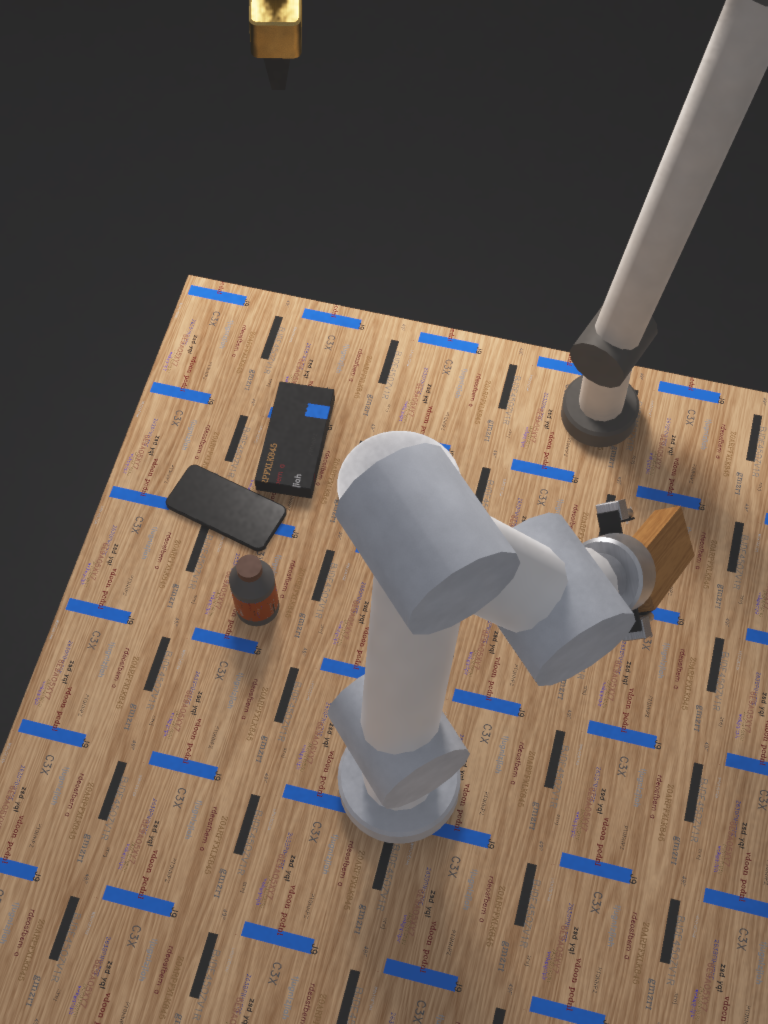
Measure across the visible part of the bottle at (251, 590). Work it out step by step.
Physical size ≈ 5.3 cm
Endpoints: (232, 595), (275, 584)
Size in the image = √((275 − 232)² + (595 − 584)²) = 44 px
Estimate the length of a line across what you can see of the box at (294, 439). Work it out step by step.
Physical size ≈ 7.6 cm
Endpoints: (266, 433), (323, 446)
Size in the image = √((323 − 266)² + (446 − 433)²) = 58 px
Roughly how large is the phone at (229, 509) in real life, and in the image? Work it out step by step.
Physical size ≈ 14.5 cm
Endpoints: (177, 484), (275, 531)
Size in the image = √((275 − 177)² + (531 − 484)²) = 109 px
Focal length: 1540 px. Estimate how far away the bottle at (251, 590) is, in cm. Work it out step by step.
Distance = focal length × physical size ÷ size in the image = 1540 × 5.3 ÷ 44 = 185.5 cm
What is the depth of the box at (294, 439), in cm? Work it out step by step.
Distance = focal length × physical size ÷ size in the image = 1540 × 7.6 ÷ 58 = 201.8 cm
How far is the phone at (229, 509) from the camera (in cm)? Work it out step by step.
Distance = focal length × physical size ÷ size in the image = 1540 × 14.5 ÷ 109 = 204.9 cm
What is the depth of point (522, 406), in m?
2.029
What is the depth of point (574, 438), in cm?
200.0
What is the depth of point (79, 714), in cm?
183.7
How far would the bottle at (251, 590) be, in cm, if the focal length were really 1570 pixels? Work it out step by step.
Distance = focal length × physical size ÷ size in the image = 1570 × 5.3 ÷ 44 = 189.1 cm
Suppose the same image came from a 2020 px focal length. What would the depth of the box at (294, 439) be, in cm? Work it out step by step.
Distance = focal length × physical size ÷ size in the image = 2020 × 7.6 ÷ 58 = 264.7 cm
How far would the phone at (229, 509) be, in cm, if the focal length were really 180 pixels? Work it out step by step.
Distance = focal length × physical size ÷ size in the image = 180 × 14.5 ÷ 109 = 23.9 cm
